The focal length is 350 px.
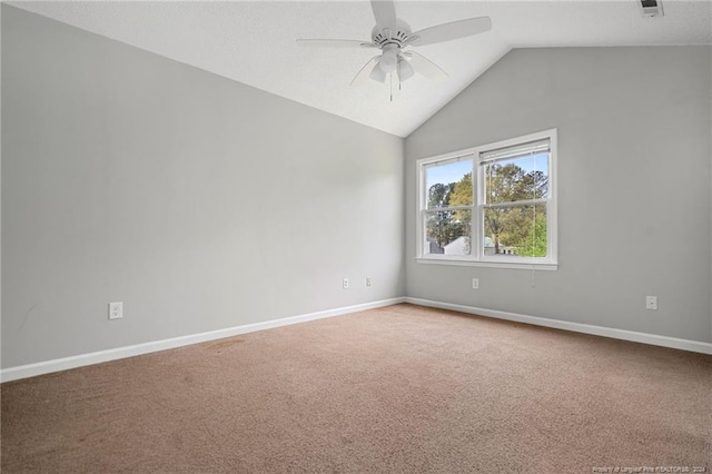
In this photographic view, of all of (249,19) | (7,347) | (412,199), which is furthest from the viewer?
(412,199)

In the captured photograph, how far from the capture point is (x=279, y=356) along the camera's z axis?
9.23 ft

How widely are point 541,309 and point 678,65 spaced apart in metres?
2.49

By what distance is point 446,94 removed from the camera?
4.42 meters

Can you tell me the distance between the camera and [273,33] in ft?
9.71

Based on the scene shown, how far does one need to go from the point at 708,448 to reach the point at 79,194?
13.0ft

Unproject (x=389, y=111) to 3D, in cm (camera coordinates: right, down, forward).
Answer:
(43, -160, 449)

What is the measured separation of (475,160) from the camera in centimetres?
439

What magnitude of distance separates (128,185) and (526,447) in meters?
3.19

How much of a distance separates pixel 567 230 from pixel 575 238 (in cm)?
11

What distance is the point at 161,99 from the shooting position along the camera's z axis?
3.02 meters

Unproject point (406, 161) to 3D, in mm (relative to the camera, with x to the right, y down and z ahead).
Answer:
(753, -1117, 5223)

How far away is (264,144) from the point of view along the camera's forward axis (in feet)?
12.1

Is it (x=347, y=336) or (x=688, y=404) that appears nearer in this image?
(x=688, y=404)

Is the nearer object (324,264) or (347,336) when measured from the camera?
(347,336)

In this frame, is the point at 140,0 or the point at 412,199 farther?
the point at 412,199

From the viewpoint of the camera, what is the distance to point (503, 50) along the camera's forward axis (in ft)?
12.9

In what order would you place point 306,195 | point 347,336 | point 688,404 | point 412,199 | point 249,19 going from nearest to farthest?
point 688,404 → point 249,19 → point 347,336 → point 306,195 → point 412,199

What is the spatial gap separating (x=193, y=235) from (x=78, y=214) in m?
0.83

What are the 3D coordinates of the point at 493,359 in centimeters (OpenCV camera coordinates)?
(106, 95, 270)

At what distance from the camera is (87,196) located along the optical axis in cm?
264

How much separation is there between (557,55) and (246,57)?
10.3ft

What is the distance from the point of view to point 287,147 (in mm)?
3867
